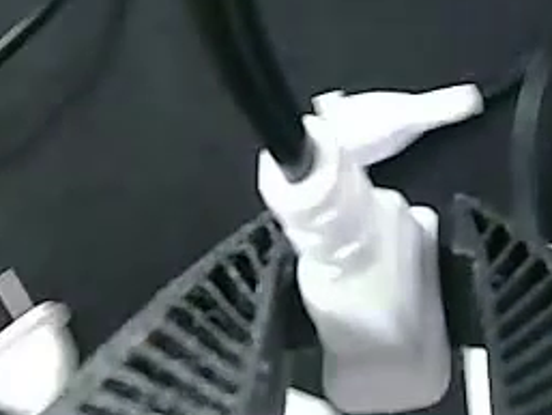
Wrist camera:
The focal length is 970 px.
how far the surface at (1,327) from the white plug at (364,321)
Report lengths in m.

0.18

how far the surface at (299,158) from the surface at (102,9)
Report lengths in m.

0.21

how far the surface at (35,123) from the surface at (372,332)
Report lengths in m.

0.19

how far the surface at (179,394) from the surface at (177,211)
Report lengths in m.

0.17

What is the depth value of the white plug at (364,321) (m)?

0.12

